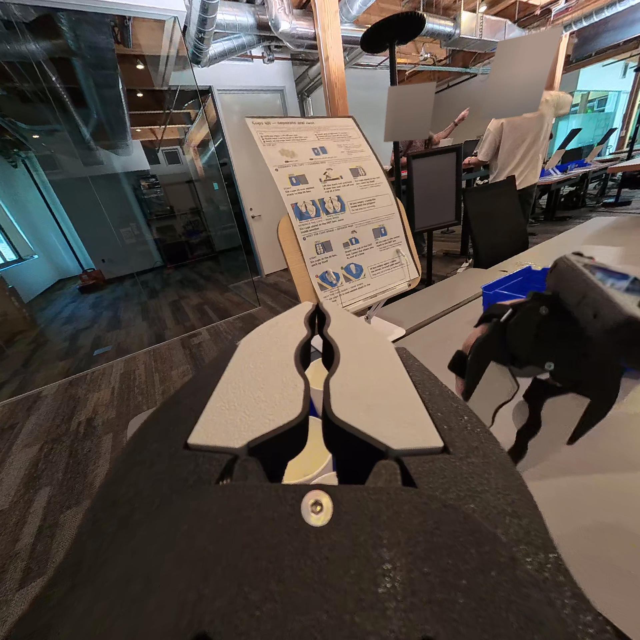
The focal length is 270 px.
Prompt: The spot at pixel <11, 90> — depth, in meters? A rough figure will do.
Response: 3.67

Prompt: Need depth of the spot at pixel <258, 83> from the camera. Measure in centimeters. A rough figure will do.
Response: 348

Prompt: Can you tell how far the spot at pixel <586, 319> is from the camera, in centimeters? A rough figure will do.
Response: 15

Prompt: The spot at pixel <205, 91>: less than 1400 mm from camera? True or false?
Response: false

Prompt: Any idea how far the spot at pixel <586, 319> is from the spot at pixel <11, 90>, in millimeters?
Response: 6426

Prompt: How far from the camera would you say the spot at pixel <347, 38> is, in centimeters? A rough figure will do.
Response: 299

